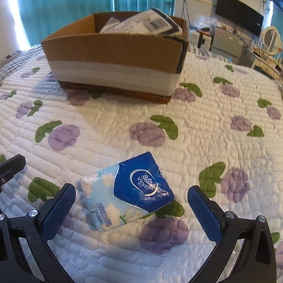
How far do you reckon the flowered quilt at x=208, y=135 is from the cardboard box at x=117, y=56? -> approximately 15.9 cm
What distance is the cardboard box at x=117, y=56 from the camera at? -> approximately 14.0 cm
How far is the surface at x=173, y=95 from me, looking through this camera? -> approximately 21.5 cm
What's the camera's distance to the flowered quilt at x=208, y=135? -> approximately 17.4 cm
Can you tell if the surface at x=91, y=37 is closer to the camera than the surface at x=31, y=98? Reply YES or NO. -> YES
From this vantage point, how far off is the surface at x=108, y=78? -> approximately 17.2 cm
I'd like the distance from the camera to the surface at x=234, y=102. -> approximately 20.8 cm
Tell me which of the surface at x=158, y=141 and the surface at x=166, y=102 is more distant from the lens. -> the surface at x=166, y=102
